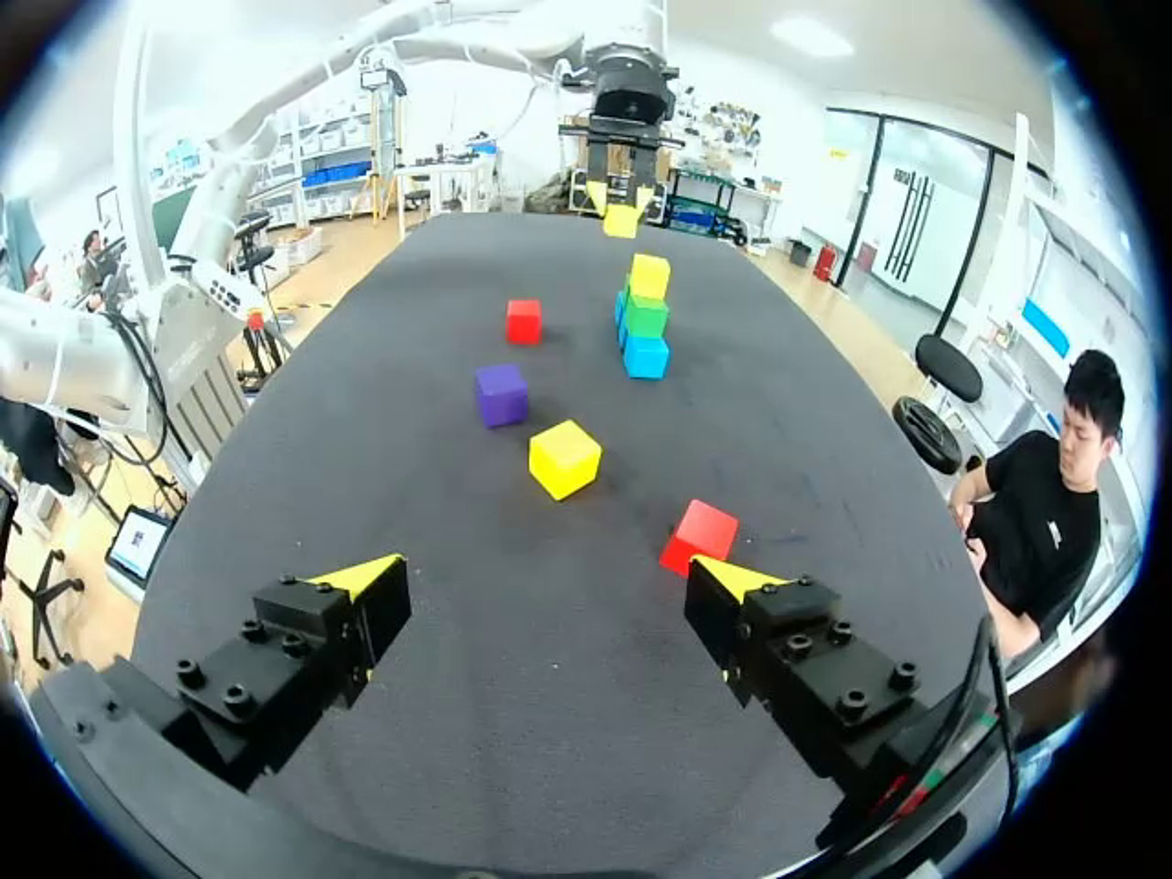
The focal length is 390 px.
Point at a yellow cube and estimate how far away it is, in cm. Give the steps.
Position in the image: (563, 453)
Endpoints: (540, 435), (588, 483)
Size in the image = √((588 − 540)² + (483 − 435)²) = 68 px
Physical size ≈ 4.1 cm
Distance = focal length × physical size ÷ size in the image = 390 × 4.1 ÷ 68 = 23.5 cm
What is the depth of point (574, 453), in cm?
21.8
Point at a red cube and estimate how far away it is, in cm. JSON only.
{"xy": [705, 531], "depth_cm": 18.5}
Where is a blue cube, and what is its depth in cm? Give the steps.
Position in the image: (645, 356)
Endpoints: (623, 356), (669, 359)
Size in the image = √((669 − 623)² + (359 − 356)²) = 46 px
Physical size ≈ 3.9 cm
Distance = focal length × physical size ÷ size in the image = 390 × 3.9 ÷ 46 = 33.1 cm
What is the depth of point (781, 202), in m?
3.578
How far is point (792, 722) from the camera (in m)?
0.045
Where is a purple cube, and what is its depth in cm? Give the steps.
Position in the image: (502, 392)
Endpoints: (497, 367), (507, 423)
Size in the image = √((507 − 497)² + (423 − 367)²) = 57 px
Physical size ≈ 4.0 cm
Distance = focal length × physical size ÷ size in the image = 390 × 4.0 ÷ 57 = 27.4 cm
